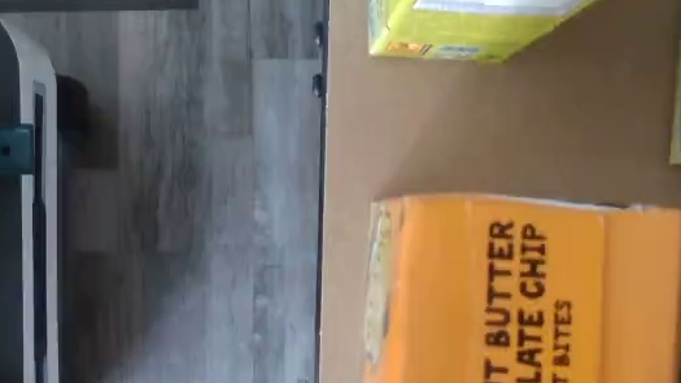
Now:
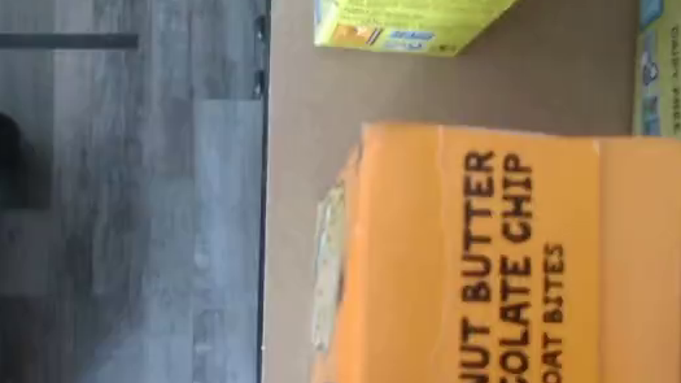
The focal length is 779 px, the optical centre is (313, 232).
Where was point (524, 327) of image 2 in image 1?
[537, 368]
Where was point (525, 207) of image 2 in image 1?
[540, 268]
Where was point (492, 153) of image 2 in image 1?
[512, 223]
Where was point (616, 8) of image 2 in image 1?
[661, 13]
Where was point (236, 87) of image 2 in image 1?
[294, 46]
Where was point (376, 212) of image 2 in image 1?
[414, 270]
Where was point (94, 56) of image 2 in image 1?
[156, 17]
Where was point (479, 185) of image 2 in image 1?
[501, 249]
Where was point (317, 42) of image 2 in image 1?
[371, 52]
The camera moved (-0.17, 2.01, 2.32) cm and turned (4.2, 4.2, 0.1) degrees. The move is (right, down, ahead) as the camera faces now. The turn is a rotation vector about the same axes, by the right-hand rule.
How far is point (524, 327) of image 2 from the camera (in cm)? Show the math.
Match in image 1: (537, 368)
Lens distortion: small
Corrected for the turn = (537, 368) rotated by (-4.2, -4.2, -0.1) degrees = (480, 424)
Disparity in y = 424 - 327 = 97 px
Pixels from centre = 424 - 232 = 192 px
Depth = (focal length · move down - pixels from centre · move ahead) / disparity = (779 · 2.01 - 192 · 2.32) / 97 = (1565.79 - 445.44) / 97 = 1120.35 / 97 = 11.5 cm
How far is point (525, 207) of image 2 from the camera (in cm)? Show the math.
Match in image 1: (540, 268)
Lens distortion: small
Corrected for the turn = (540, 268) rotated by (-4.2, -4.2, -0.1) degrees = (480, 324)
Disparity in y = 324 - 207 = 117 px
Pixels from centre = 324 - 232 = 92 px
Depth = (focal length · move down - pixels from centre · move ahead) / disparity = (779 · 2.01 - 92 · 2.32) / 117 = (1565.79 - 213.44) / 117 = 1352.35 / 117 = 11.6 cm
